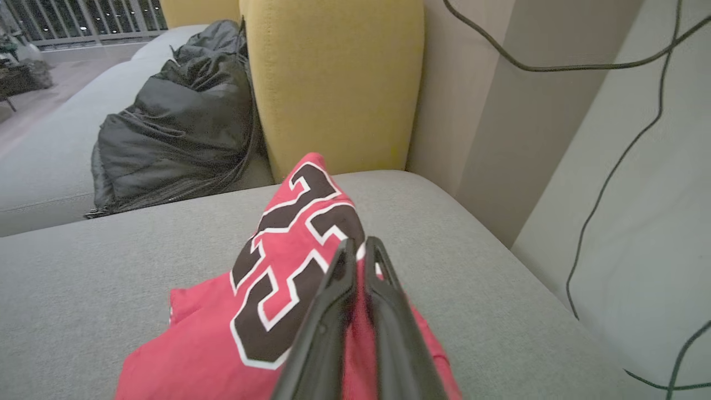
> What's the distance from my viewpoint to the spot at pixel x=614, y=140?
around 46 cm
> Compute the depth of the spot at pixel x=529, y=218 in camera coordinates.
around 64 cm
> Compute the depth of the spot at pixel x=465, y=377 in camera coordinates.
around 23 cm
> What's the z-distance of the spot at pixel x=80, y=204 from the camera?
around 47 cm
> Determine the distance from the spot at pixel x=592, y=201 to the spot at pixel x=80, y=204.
around 93 cm
